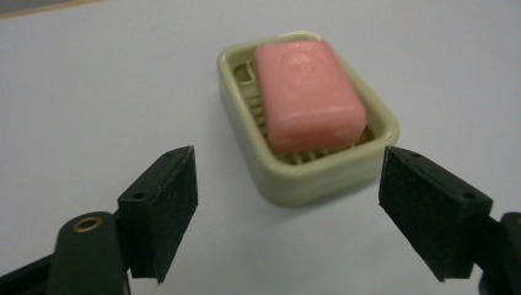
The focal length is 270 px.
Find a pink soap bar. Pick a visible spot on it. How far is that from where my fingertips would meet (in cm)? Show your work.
Where the fingertips would meet: pixel (284, 162), depth ≈ 11.2 cm
Pink soap bar: pixel (307, 94), depth ≈ 14.6 cm
Ahead = object depth − fingertip depth = 14.6 − 11.2 = 3.4 cm
Right of the fingertips ≈ 1.6 cm
Down from the fingertips ≈ -3.6 cm
Straight-line distance = √(ahead² + right² + down²) = √(3.4² + 1.6² + (-3.6)²) = 5.2 cm
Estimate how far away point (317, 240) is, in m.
0.143
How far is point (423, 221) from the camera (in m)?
0.078
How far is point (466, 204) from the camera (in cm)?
6.5
